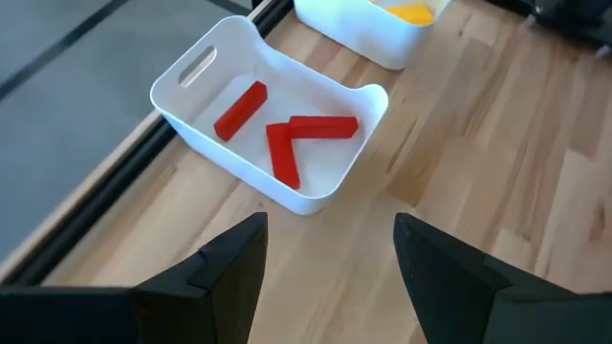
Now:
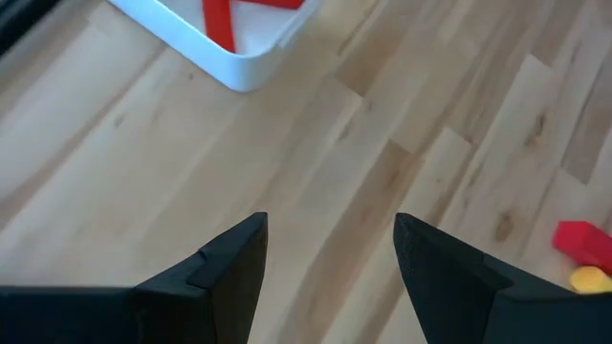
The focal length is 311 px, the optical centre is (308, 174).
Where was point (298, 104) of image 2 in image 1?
[357, 221]
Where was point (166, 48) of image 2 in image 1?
[240, 182]
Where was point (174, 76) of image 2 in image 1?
[247, 207]
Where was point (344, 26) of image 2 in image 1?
[389, 146]
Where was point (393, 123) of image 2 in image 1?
[449, 231]
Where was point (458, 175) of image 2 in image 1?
hidden
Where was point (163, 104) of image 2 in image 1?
hidden
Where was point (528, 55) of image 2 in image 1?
[568, 152]
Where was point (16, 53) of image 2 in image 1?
[124, 200]
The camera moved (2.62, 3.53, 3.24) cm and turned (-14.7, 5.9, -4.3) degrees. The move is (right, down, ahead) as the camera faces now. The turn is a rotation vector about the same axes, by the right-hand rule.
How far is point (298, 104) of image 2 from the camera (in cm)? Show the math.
In image 1: (357, 221)
Lens distortion: small
With the camera's turn undone = (357, 221) rotated by (14.7, -5.9, 4.3) degrees = (324, 143)
Shift in y = 143 - 104 = 39 px
Pixels from centre = 143 - 174 = -31 px
Depth = (focal length × move down - pixels from centre × move ahead) / shift = (311 × 3.53 - (-31) × 3.24) / 39 = (1097.83 - (-100.44)) / 39 = 1198.27 / 39 = 30.7 cm
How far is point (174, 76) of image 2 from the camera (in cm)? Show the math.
In image 1: (247, 207)
Lens distortion: small
With the camera's turn undone = (247, 207) rotated by (14.7, -5.9, 4.3) degrees = (213, 120)
Shift in y = 120 - 76 = 44 px
Pixels from centre = 120 - 174 = -54 px
Depth = (focal length × move down - pixels from centre × move ahead) / shift = (311 × 3.53 - (-54) × 3.24) / 44 = (1097.83 - (-174.96)) / 44 = 1272.79 / 44 = 28.9 cm
